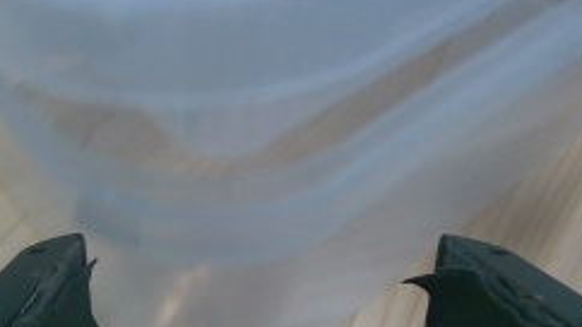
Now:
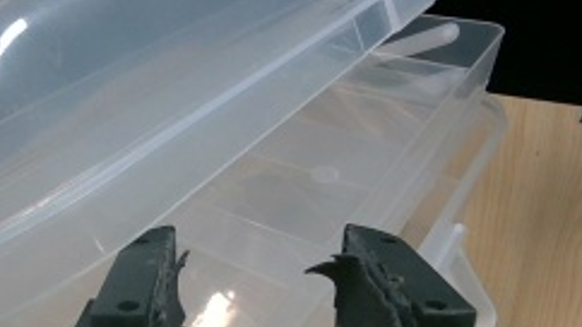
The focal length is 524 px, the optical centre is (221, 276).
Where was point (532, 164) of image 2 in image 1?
out of view
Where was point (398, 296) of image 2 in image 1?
on the gripper
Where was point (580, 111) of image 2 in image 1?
out of view
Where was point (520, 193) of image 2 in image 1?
out of view
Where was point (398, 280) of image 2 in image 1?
on the gripper
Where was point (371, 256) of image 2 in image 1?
on the gripper
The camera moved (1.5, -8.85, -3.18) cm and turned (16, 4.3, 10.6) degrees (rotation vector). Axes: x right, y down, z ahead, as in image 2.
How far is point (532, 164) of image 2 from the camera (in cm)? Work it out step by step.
Same point in image 1: out of view, so can't triangulate
Estimated depth: about 44.5 cm
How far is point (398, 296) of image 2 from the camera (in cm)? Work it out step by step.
Same point in image 1: it moves with the camera, so can't triangulate
Estimated depth: about 8.6 cm
